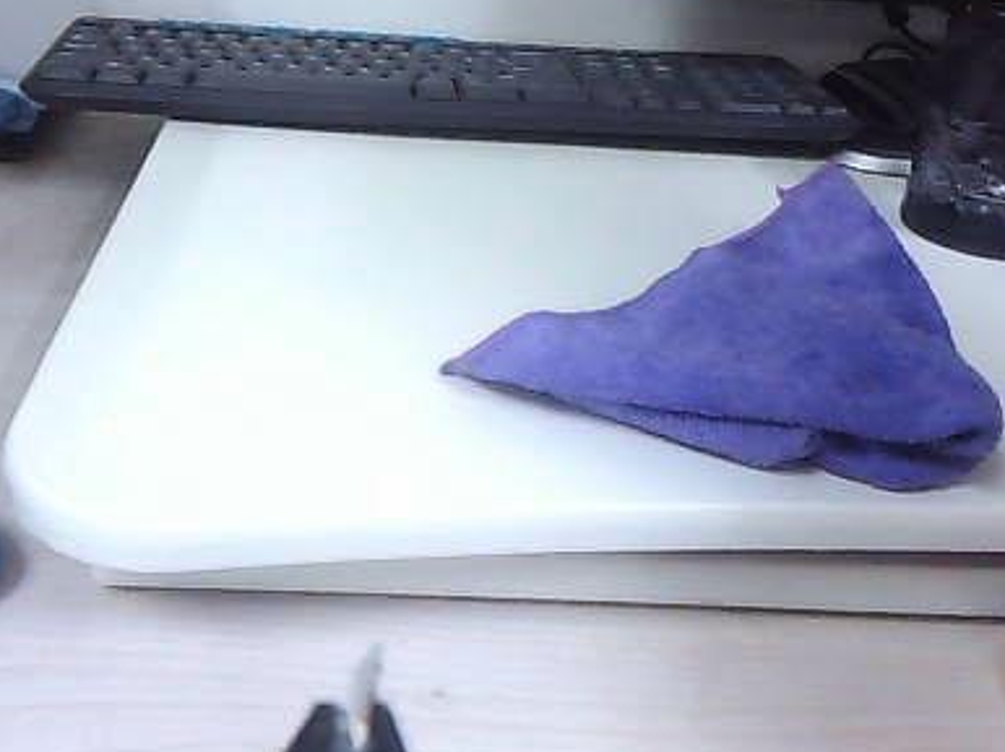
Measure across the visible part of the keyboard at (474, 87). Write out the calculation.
True size ≈ 43.2 cm
Edge pixels: (41, 61), (844, 110)
Apparent size = sqrt((844 - 41)^2 + (110 - 61)^2) = 804 px
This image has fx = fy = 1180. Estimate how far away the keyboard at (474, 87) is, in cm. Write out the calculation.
Depth = focal length * true size / apparent size = 1180 * 43.2 / 804 = 63.4 cm
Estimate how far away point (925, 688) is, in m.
0.372
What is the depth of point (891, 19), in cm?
74.1
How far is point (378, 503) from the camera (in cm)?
34.6
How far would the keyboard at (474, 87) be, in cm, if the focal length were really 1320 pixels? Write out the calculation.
Depth = focal length * true size / apparent size = 1320 * 43.2 / 804 = 70.9 cm
